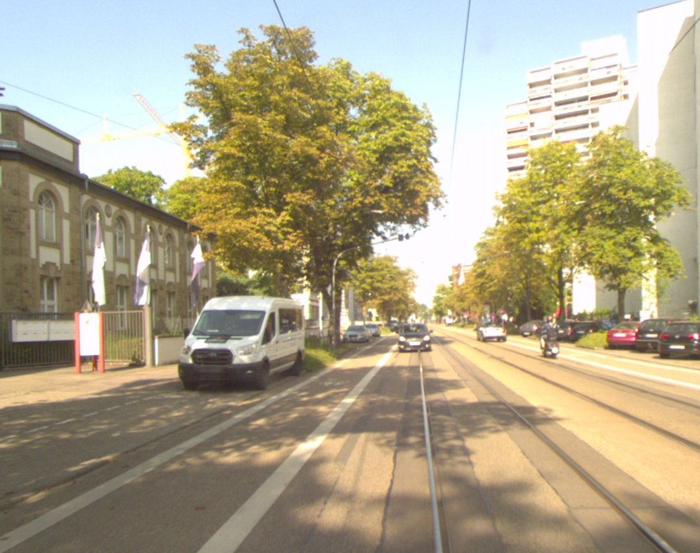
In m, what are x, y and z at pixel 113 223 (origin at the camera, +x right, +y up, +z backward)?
(-11.32, 2.43, -28.45)

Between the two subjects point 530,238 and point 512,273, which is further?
point 512,273

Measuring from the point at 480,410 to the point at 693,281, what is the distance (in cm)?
3837

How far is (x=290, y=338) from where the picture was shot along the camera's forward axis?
639 inches

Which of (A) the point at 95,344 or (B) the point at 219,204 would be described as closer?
(A) the point at 95,344

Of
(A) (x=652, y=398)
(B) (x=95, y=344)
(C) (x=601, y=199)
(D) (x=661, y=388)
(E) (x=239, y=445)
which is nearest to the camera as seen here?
(E) (x=239, y=445)

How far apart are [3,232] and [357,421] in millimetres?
18207

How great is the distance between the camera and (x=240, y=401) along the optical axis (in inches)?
496

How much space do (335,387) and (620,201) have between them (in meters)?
21.8

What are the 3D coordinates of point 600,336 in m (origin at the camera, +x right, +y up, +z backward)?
(13.50, -3.19, -27.81)

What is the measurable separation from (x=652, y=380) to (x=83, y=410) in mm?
13236

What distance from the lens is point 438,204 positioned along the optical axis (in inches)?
1059

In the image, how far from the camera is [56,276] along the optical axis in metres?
23.9

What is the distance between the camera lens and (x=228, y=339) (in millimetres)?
13658

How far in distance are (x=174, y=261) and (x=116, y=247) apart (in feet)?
20.6

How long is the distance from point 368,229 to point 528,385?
1935cm

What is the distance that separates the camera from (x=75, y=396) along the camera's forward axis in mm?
13231

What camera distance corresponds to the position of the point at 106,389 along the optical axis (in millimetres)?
14303

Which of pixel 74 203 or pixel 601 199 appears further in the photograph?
pixel 601 199

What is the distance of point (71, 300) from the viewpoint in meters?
24.8

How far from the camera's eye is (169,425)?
9708 millimetres

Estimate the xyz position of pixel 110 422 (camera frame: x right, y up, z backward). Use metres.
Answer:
(-4.12, -2.61, -9.89)

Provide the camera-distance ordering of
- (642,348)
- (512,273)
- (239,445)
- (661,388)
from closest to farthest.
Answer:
(239,445)
(661,388)
(642,348)
(512,273)
